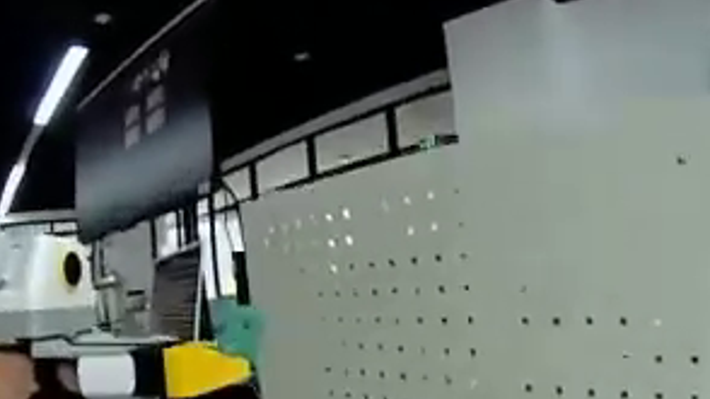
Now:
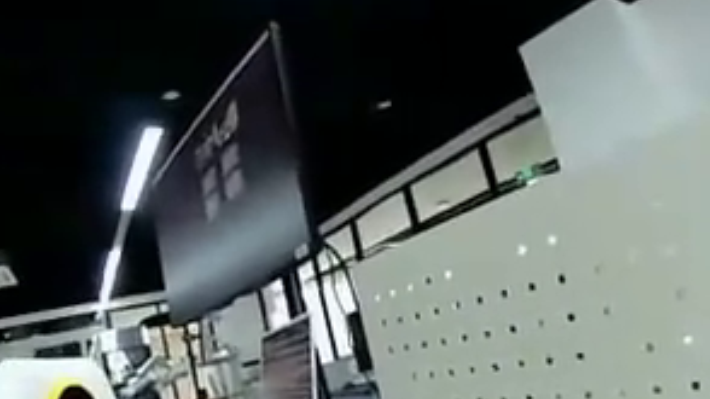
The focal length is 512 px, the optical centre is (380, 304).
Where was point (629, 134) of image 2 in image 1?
[530, 123]
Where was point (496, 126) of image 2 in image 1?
[406, 94]
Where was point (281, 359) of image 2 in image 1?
[171, 281]
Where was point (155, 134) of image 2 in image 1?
[79, 53]
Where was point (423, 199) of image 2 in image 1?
[325, 151]
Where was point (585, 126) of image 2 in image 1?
[488, 108]
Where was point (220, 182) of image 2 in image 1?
[143, 117]
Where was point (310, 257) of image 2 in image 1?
[208, 194]
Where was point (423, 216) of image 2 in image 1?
[322, 167]
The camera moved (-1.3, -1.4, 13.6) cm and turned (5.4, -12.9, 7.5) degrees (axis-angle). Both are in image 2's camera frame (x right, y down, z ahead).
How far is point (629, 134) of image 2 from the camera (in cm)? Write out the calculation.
Same point in image 1: (530, 123)
Lens distortion: too large to triangulate
Estimated depth: about 238.5 cm
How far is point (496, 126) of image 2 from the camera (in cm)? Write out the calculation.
Same point in image 1: (406, 94)
Lens distortion: too large to triangulate
Estimated depth: about 373.1 cm
